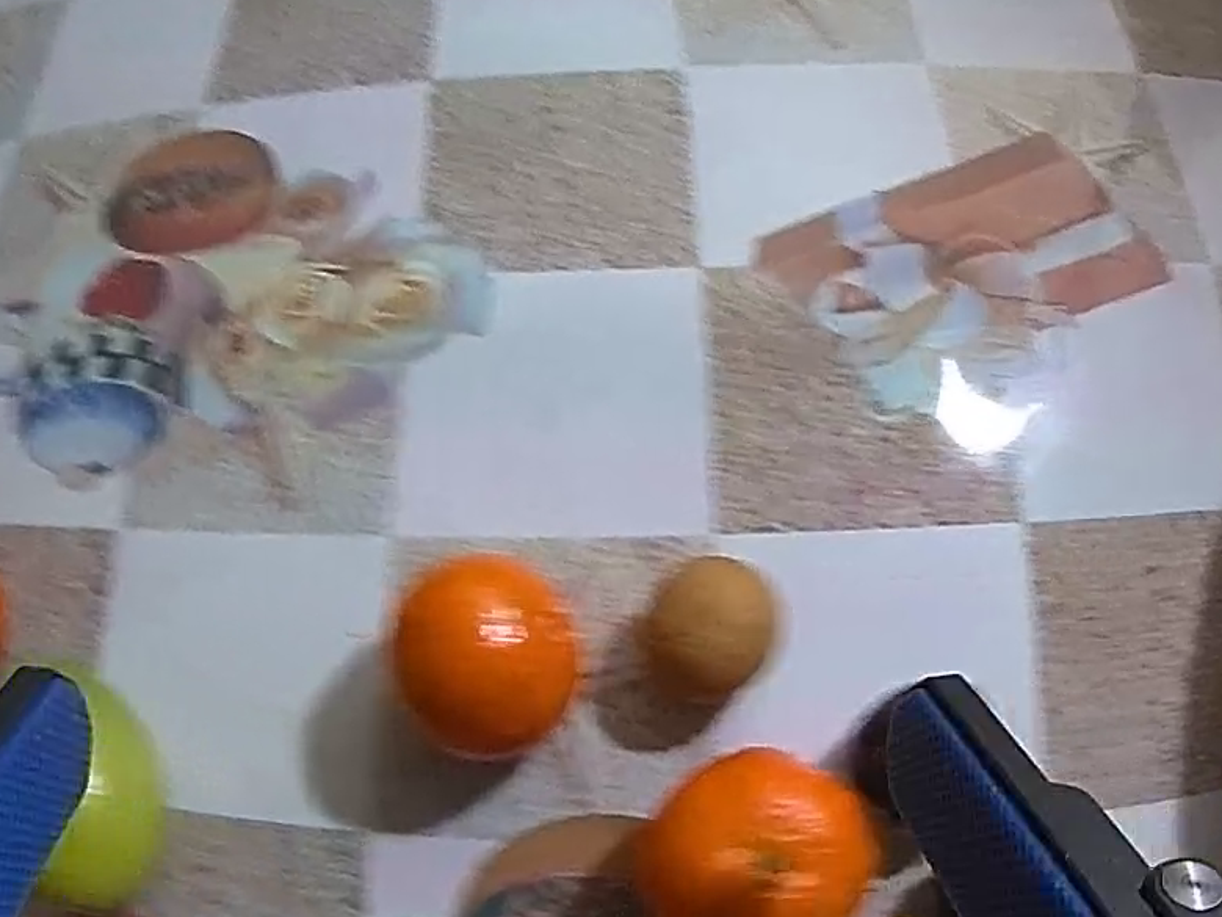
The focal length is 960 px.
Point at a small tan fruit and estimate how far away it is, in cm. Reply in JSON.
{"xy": [712, 623], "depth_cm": 16.1}
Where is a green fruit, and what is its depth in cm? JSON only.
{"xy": [102, 856], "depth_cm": 15.2}
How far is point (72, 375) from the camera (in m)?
0.232
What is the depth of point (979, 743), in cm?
9.0
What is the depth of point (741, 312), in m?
0.207
